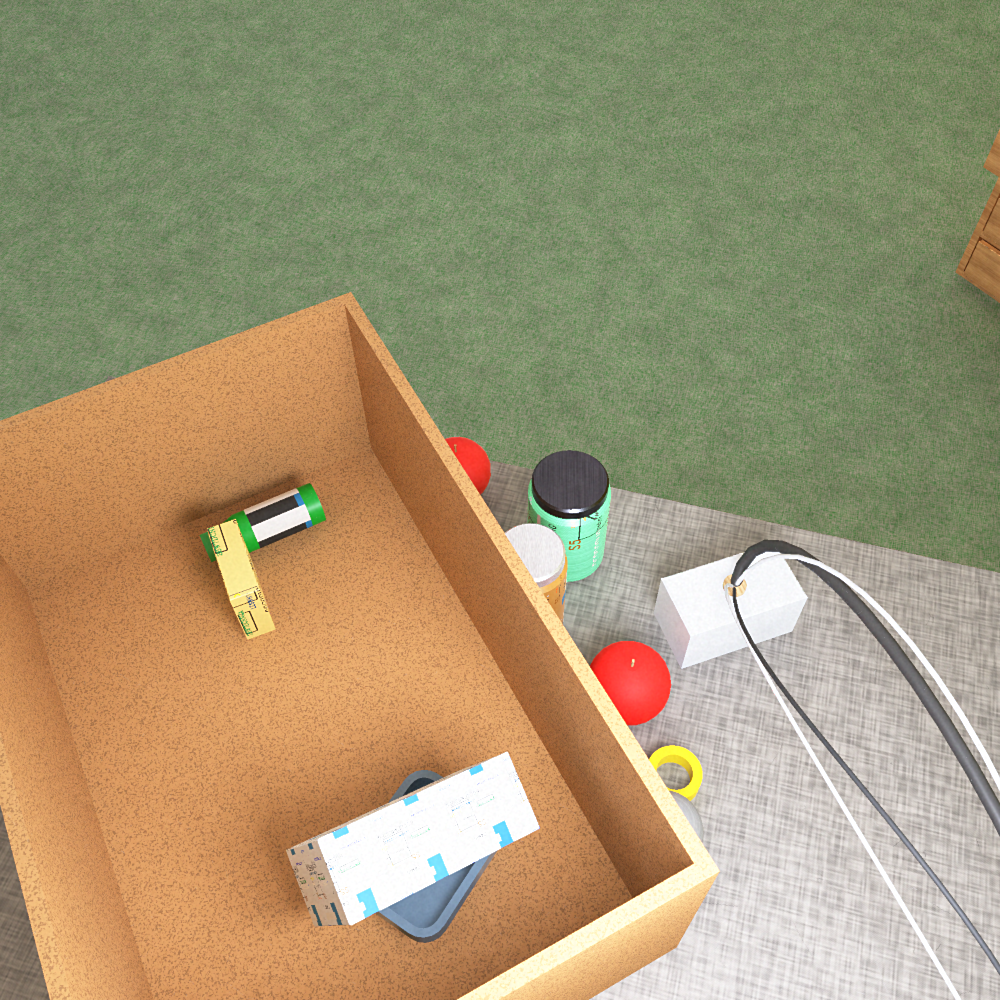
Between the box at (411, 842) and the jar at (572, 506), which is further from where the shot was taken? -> The jar
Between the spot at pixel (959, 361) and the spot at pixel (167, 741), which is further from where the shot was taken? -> The spot at pixel (959, 361)
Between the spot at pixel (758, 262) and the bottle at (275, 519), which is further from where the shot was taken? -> The spot at pixel (758, 262)
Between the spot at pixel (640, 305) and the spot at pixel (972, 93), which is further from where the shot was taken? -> The spot at pixel (972, 93)
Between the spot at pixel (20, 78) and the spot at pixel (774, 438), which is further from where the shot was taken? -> The spot at pixel (20, 78)
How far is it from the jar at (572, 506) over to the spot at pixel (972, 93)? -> 2.28 meters
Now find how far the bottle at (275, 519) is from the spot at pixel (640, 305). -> 1.36 meters
